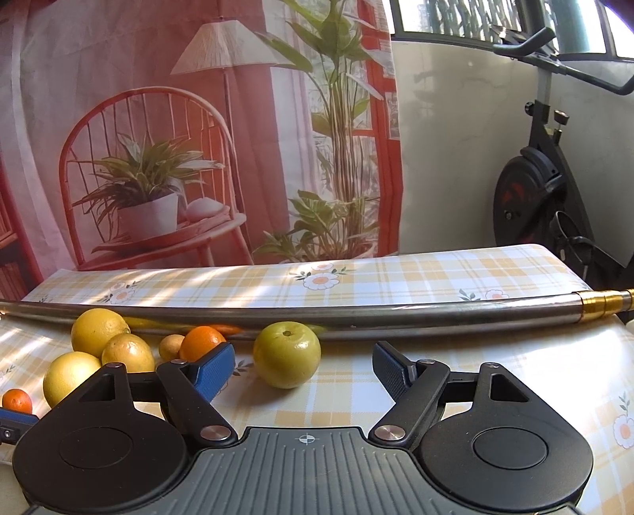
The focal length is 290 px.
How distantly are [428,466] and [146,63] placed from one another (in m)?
0.68

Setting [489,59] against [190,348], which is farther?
[489,59]

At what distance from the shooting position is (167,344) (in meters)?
0.22

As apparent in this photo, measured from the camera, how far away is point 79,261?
52.7cm

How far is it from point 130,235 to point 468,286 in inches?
24.56

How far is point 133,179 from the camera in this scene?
0.51 m

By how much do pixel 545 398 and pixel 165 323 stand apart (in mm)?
308

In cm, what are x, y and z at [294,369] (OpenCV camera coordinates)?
(-0.6, 5.7, 17.9)

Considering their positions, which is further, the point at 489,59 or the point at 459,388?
the point at 489,59

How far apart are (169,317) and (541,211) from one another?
1.00m

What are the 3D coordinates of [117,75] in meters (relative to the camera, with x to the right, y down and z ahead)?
(-0.372, -0.401, 0.397)

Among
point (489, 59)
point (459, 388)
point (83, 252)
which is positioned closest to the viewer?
point (459, 388)

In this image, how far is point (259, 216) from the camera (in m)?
0.69

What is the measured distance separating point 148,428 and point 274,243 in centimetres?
70.0

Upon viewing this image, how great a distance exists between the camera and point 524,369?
16.5 centimetres

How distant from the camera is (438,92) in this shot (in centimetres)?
92.9

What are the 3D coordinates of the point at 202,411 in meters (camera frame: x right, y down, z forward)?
(-0.025, 0.034, 0.066)

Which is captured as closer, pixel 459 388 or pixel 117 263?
pixel 459 388

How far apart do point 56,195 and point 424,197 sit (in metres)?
1.26

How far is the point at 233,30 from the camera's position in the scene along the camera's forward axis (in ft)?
1.49

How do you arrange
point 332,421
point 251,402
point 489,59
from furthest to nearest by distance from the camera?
point 489,59
point 251,402
point 332,421

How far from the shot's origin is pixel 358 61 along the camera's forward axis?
608 mm

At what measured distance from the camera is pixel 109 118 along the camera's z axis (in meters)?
0.43
